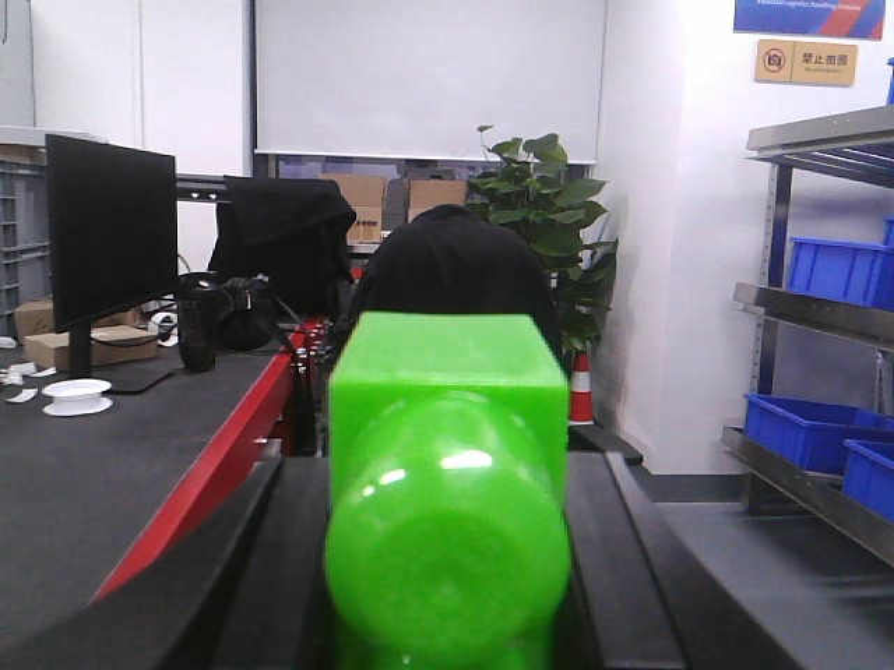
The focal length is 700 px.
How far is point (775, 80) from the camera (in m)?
2.72
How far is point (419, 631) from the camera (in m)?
0.08
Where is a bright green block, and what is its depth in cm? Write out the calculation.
Pixel: (447, 419)
Endpoints: (331, 490), (565, 490)
Span in the image = 565 − 331 = 234 px
Actual span ≈ 2.9 cm
Depth = focal length × actual span ÷ span in the image = 700 × 2.9 ÷ 234 = 8.7 cm
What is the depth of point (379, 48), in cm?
380.0
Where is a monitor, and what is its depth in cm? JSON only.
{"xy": [108, 229], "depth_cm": 151.8}
